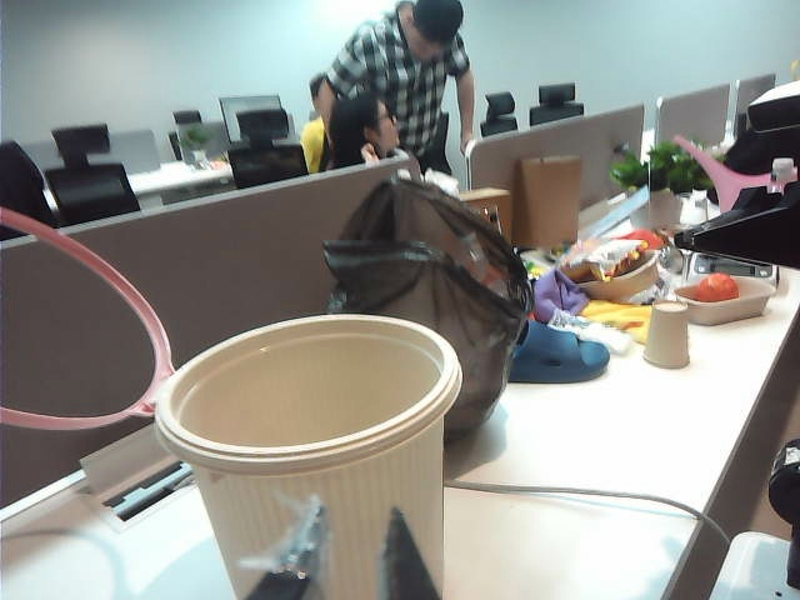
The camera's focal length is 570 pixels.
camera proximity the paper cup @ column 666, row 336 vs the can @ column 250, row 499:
The can
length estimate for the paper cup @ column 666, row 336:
0.11 meters
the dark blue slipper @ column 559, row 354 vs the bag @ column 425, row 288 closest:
The bag
